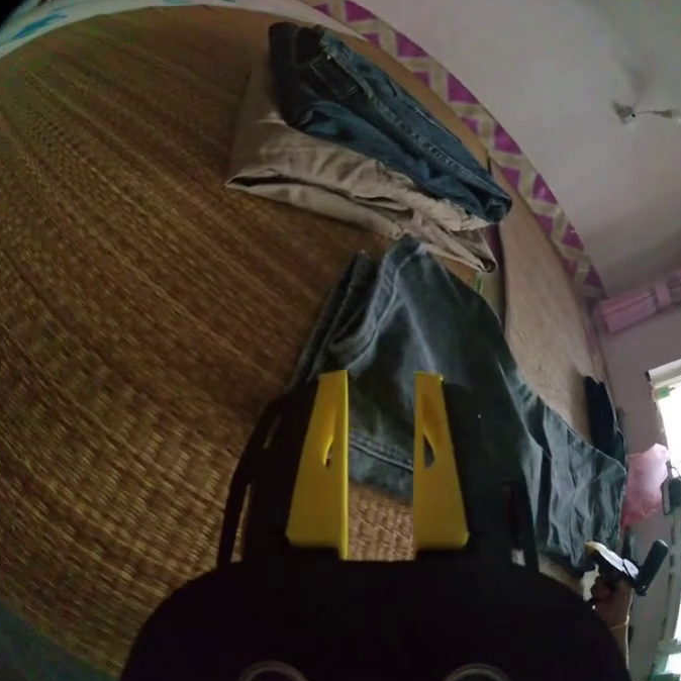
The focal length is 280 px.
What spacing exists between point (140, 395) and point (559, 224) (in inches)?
118.69

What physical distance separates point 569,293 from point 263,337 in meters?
2.175

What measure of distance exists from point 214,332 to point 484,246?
1.862ft

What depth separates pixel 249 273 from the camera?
0.269 meters

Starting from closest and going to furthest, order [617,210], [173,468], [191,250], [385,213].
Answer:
[173,468] → [191,250] → [385,213] → [617,210]

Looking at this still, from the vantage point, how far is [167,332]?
20.8 centimetres

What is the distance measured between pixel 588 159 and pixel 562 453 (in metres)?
2.518

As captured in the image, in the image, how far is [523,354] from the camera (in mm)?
611

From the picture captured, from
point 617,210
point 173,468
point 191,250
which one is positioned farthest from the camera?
point 617,210

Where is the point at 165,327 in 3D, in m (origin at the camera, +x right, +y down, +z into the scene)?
(-0.140, -0.012, 0.208)

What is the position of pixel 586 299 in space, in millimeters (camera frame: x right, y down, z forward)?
(2554, -509, 2284)

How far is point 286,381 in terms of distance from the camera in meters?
0.247

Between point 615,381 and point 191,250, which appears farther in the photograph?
point 615,381

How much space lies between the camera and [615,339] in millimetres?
1920

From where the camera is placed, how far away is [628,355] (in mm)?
1745

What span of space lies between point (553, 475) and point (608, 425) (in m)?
0.708

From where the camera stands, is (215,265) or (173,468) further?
(215,265)

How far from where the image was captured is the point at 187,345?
0.700 ft

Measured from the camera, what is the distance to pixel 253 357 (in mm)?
239

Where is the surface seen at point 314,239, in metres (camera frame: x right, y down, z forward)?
(-0.033, -0.119, 0.333)

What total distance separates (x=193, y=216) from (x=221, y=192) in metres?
0.051

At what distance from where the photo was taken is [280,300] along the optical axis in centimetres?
27.6

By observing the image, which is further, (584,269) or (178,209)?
(584,269)
